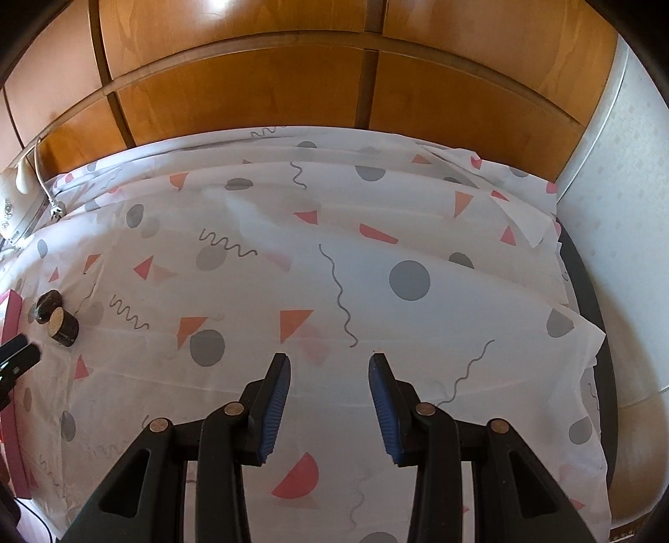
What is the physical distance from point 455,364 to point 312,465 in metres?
0.127

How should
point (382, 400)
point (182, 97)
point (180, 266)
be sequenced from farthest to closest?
point (182, 97)
point (180, 266)
point (382, 400)

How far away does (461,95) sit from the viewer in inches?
9.15

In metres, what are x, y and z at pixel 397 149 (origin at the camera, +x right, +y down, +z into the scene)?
(0.092, -0.190, 0.298)

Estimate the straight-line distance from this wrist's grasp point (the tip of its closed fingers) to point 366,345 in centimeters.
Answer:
6.1

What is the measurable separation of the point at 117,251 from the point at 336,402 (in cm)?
28.2

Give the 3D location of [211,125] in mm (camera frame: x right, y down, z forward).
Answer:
(-170, -241, 289)

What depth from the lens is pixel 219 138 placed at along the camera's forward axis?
0.289m

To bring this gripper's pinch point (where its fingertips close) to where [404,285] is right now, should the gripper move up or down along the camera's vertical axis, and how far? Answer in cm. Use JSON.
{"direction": "up", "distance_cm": 4.1}

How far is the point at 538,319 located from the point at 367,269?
0.486 feet

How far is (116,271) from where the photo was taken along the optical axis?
20.8cm

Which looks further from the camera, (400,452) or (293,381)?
(293,381)

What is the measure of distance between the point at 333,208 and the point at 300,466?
0.221 meters

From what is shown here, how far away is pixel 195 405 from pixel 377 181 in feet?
0.826

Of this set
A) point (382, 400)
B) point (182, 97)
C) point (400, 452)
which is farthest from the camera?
point (182, 97)

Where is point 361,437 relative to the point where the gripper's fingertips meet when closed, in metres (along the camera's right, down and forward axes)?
(0.021, 0.062, 0.023)

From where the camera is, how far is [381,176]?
0.231 meters

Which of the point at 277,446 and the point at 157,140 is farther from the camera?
the point at 157,140

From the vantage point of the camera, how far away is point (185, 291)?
0.662 ft

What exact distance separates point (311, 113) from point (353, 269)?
24.2 centimetres

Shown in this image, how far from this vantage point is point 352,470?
0.460 feet

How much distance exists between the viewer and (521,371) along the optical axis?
0.165 metres

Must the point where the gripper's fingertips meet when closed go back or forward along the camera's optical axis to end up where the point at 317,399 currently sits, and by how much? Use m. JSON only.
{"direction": "forward", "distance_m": 0.035}

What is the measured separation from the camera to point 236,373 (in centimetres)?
17.0

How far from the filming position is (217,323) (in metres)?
0.189

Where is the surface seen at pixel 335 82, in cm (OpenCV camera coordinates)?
(0.8, -26.4, 24.4)

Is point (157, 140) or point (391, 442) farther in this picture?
point (157, 140)
